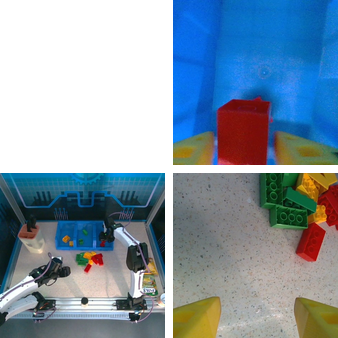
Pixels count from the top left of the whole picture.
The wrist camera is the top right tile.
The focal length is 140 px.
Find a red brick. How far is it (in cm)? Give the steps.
Pixel: (243, 138)
Edge pixels: (217, 134), (268, 134)
Size in pixels = 268 - 217 = 51 px
True size: about 3.1 cm
Distance = focal length * true size / size in pixels = 140 * 3.1 / 51 = 8.5 cm
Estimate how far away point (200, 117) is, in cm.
15.5
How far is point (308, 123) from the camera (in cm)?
16.6
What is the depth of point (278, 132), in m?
0.086
